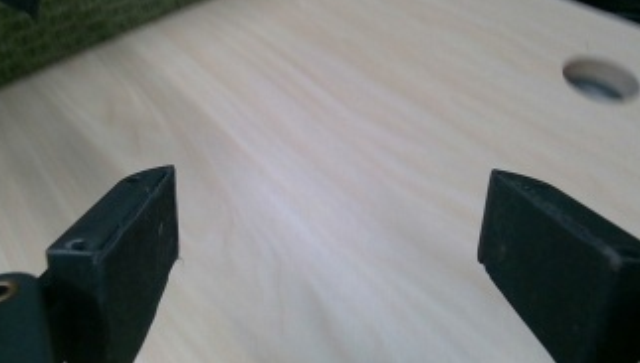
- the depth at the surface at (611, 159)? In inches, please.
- 10.6 in
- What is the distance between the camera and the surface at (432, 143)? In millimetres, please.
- 274 mm
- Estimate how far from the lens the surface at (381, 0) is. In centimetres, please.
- 37.4 cm
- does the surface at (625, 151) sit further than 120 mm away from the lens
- yep
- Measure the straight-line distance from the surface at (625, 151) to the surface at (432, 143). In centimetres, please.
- 11.5 cm
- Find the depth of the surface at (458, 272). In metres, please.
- 0.222 m
